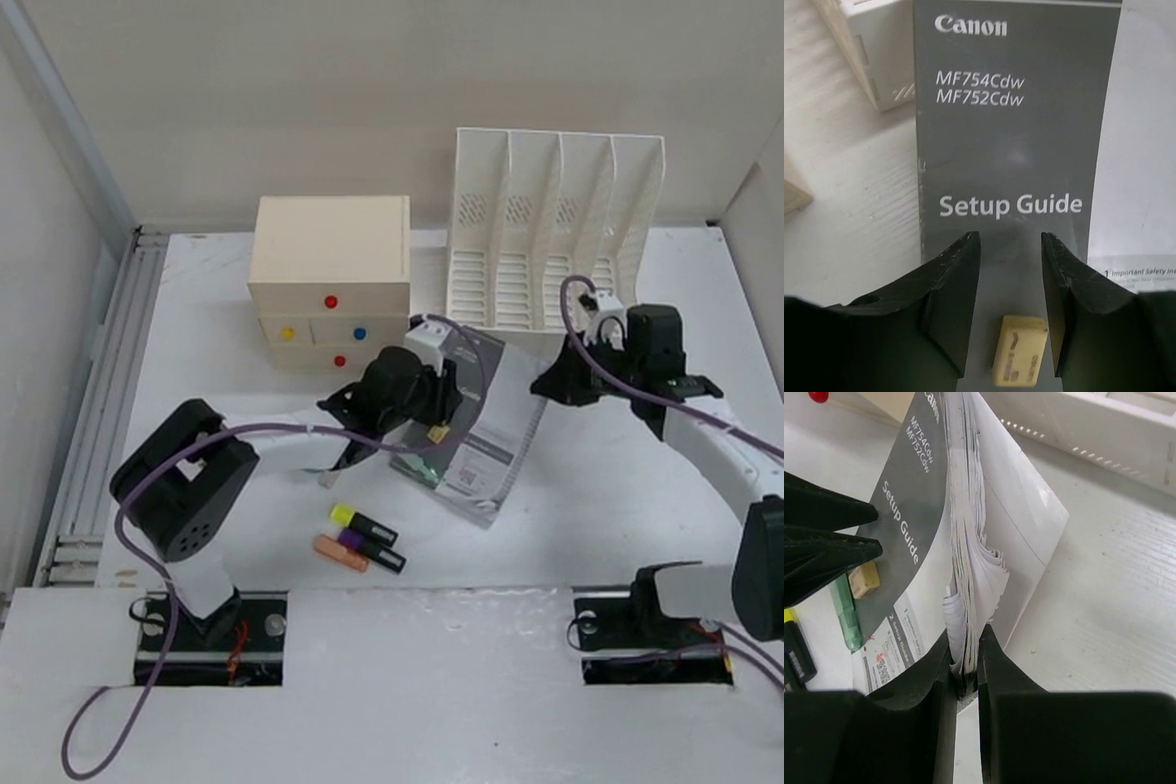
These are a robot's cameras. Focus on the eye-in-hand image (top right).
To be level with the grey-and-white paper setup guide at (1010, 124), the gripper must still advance 38 mm.
